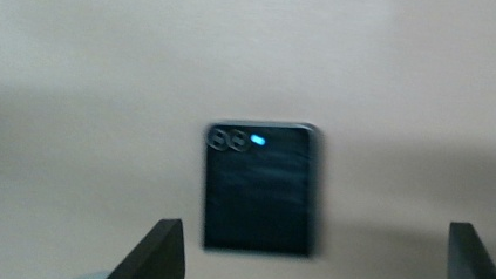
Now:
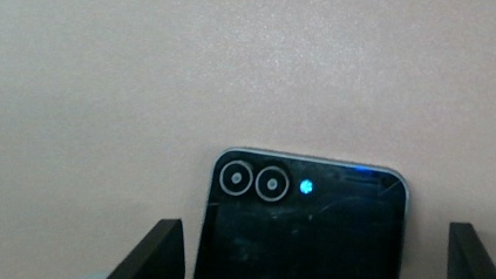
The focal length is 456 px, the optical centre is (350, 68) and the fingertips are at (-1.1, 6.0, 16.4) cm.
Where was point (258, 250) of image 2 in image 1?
[241, 191]
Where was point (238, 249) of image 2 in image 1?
[227, 191]
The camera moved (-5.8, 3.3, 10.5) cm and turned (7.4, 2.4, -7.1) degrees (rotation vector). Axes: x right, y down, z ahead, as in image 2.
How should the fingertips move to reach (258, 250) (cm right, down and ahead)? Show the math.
Same point in image 1: (241, 191)
Lens distortion: small
Corrected for the turn = (241, 191) rotated by (-7.4, -2.4, 7.1) degrees = (196, 242)
Shift in x = 196 - 258 = -62 px
Pixels from centre = 196 - 350 = -154 px
Depth = (focal length × move right - pixels from centre × move ahead) / shift = (456 × (-5.8) - (-154) × 10.5) / (-62) = (-2644.8 - (-1617)) / (-62) = -1027.8 / (-62) = 16.6 cm
Right of the camera = (x - centre x) × depth / focal length = (258 - 350) × 16.6 / 456 = -3.3 cm
Down from the camera = (y - centre y) × depth / focal length = (250 - 68) × 16.6 / 456 = 6.6 cm
From the fingertips = (right, down, depth) - fingertips = (-3.3, 6.6, 16.6) - (-1.1, 6.0, 16.4) = (-2.2, 0.6, 0.2) cm
If I closed now, would that point be between the fingertips? maybe
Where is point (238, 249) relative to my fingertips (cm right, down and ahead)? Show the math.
Same point in image 1: (227, 191)
Lens distortion: small
Corrected for the turn = (227, 191) rotated by (-7.4, -2.4, 7.1) degrees = (182, 240)
Shift in x = 182 - 238 = -56 px
Pixels from centre = 182 - 350 = -168 px
Depth = (focal length × move right - pixels from centre × move ahead) / shift = (456 × (-5.8) - (-168) × 10.5) / (-56) = (-2644.8 - (-1764)) / (-56) = -880.8 / (-56) = 15.7 cm
Right of the camera = (x - centre x) × depth / focal length = (238 - 350) × 15.7 / 456 = -3.9 cm
Down from the camera = (y - centre y) × depth / focal length = (249 - 68) × 15.7 / 456 = 6.2 cm
From the fingertips = (right, down, depth) - fingertips = (-3.9, 6.2, 15.7) - (-1.1, 6.0, 16.4) = (-2.8, 0.2, -0.7) cm
If I closed now, would that point be between the fingertips? maybe
